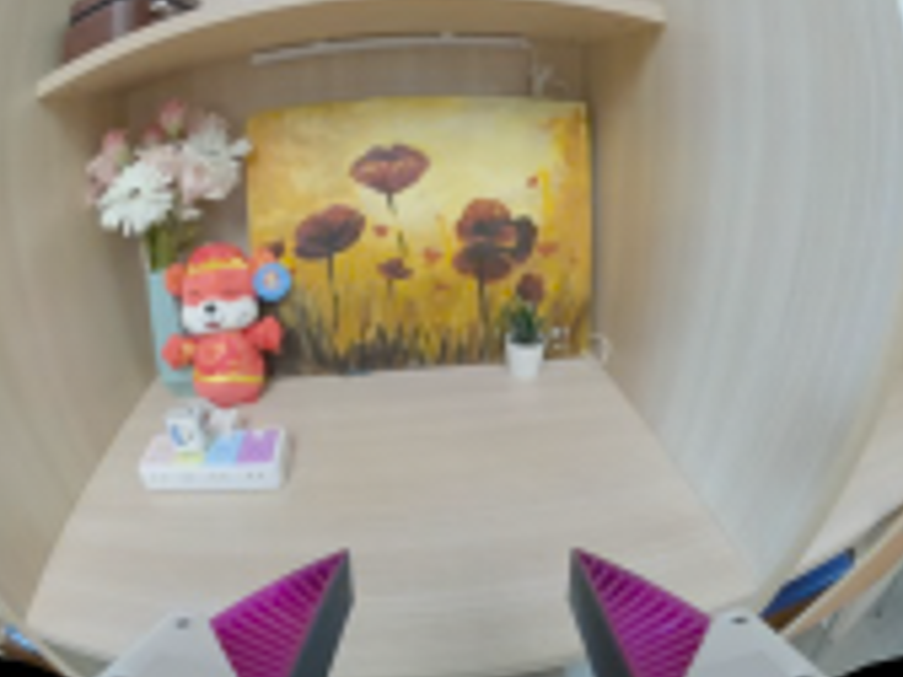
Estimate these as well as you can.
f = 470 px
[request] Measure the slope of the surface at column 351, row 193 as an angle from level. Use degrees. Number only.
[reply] 79
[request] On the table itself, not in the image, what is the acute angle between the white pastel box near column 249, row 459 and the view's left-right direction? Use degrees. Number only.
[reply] 7
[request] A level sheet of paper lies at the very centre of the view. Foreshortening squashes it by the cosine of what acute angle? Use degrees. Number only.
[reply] 64
